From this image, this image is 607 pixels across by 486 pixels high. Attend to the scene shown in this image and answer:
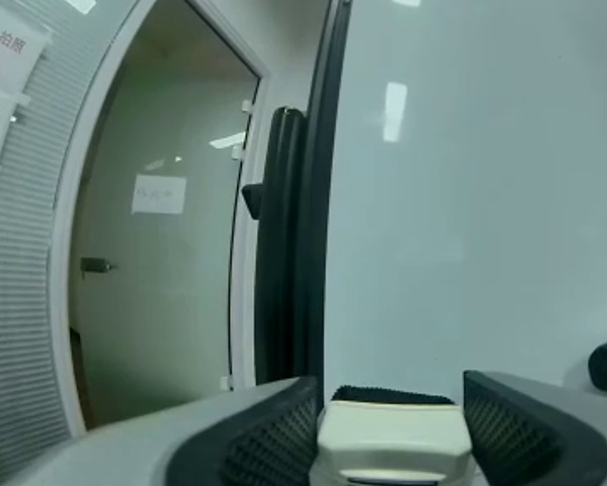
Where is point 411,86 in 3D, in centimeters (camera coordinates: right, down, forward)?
(6.5, -10.5, 14.4)

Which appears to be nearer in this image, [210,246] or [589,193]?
[589,193]

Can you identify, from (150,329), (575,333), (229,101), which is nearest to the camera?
(575,333)

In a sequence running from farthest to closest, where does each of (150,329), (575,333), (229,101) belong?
(229,101) → (150,329) → (575,333)

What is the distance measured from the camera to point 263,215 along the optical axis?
0.153 metres

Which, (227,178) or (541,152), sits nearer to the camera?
(541,152)

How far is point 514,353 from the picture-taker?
10.5 centimetres

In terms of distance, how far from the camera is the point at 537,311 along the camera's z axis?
0.102 meters

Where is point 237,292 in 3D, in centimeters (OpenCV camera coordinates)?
(-40.8, 29.8, 161.6)

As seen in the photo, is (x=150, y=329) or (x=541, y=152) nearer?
(x=541, y=152)

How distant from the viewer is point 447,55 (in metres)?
0.138

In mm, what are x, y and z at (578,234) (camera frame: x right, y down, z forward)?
(159, -8, 96)

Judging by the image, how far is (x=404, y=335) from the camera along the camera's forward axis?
0.130m

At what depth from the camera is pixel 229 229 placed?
168.7cm

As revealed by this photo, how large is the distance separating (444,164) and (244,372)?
172.5 centimetres

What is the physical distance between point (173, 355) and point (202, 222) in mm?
770

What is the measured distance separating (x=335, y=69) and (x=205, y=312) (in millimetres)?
1638

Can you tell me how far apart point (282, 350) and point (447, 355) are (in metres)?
0.094

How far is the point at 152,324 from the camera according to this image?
1.334m

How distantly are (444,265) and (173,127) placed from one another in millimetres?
1567

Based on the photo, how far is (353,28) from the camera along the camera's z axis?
6.48 inches

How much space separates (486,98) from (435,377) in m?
0.180

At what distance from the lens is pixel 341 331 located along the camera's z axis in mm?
143
